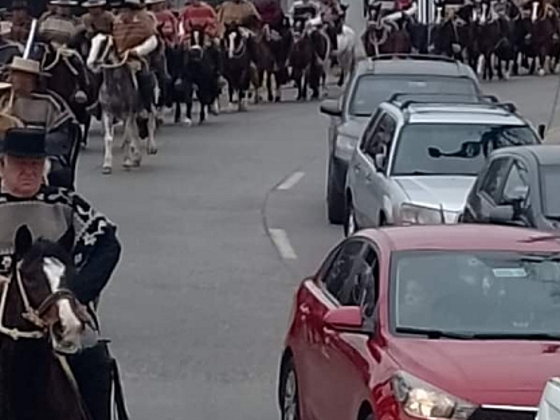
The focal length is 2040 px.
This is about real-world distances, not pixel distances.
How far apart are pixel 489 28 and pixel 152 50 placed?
17.5 meters

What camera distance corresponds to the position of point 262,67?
40645mm

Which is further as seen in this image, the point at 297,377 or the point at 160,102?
the point at 160,102

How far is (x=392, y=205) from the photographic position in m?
18.3

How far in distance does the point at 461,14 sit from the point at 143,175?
785 inches

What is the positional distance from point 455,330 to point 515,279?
0.61 m

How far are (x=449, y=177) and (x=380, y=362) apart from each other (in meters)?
9.23

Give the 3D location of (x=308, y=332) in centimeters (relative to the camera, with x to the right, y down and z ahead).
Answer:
(16, 69, 1150)

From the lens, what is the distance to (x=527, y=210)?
1589 cm

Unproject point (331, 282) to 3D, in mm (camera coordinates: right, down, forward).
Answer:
(295, 420, 11827)

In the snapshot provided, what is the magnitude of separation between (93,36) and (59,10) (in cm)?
230

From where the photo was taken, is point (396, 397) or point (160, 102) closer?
point (396, 397)

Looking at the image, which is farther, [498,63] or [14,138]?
[498,63]

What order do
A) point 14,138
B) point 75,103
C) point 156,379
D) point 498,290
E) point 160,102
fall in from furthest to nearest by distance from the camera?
point 160,102
point 75,103
point 156,379
point 498,290
point 14,138

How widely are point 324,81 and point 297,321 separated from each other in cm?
3278

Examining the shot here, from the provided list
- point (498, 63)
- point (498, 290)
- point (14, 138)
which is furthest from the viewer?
point (498, 63)

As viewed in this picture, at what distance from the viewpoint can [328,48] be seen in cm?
4369

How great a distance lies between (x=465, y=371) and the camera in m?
9.73

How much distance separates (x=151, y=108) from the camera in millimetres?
29160

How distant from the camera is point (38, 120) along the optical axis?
15.2 m

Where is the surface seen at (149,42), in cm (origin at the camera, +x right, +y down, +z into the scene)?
(-189, -244, 2964)

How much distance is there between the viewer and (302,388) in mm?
11546

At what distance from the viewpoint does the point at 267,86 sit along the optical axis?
1666 inches
